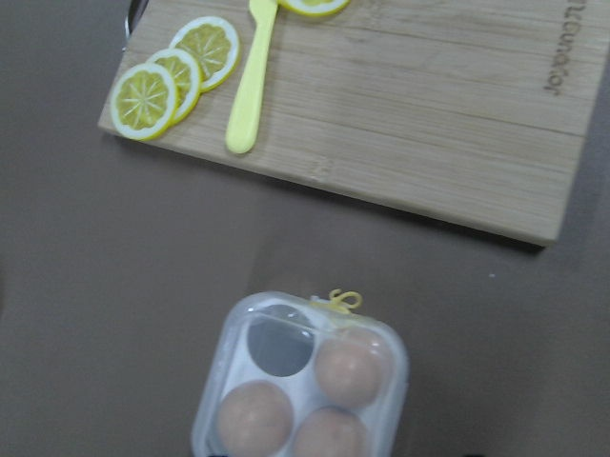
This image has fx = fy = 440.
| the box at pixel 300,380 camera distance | 0.248 m |
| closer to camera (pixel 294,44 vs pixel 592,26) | Pixel 592,26 |
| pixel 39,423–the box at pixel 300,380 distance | 0.224 m |
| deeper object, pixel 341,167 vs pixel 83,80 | Pixel 83,80 |
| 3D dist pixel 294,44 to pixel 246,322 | 0.195 m |
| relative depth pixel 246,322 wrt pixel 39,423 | -0.065 m |
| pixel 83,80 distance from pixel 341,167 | 0.247 m |
